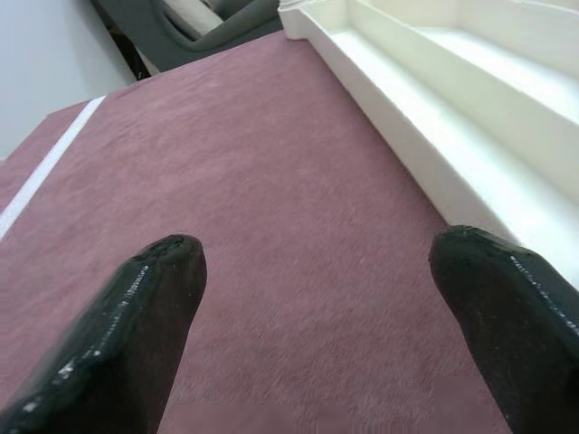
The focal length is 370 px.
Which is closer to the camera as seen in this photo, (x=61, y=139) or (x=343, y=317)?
(x=343, y=317)

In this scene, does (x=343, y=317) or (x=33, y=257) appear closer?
(x=343, y=317)

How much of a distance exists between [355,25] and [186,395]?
15.24 inches

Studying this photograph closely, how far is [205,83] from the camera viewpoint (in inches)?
18.96

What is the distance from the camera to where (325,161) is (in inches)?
10.61

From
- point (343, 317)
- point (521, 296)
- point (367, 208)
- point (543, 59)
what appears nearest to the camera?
point (521, 296)

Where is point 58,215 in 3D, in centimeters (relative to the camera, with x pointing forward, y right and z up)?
(34.1, -21.8, 0.0)

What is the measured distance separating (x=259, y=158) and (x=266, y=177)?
0.104ft

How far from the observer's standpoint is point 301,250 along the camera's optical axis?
209 mm

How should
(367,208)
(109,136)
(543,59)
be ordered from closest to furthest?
(367,208) → (543,59) → (109,136)

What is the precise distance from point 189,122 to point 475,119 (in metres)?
0.288

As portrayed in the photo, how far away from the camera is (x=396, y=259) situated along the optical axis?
0.182 metres

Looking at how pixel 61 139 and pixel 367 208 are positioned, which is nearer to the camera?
pixel 367 208

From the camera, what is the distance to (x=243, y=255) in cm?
22.3

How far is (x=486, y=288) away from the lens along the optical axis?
0.076 m

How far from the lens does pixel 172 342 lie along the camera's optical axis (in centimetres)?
7.8

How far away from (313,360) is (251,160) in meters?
0.187

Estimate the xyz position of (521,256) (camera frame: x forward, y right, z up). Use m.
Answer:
(0.070, 0.044, -0.008)

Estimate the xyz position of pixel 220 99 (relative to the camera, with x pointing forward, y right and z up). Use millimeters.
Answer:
(424, -83, 134)

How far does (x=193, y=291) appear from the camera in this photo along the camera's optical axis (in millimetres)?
93

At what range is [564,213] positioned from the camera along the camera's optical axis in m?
0.169

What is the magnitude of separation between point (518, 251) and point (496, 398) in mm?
31

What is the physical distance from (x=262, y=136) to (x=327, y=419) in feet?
0.803
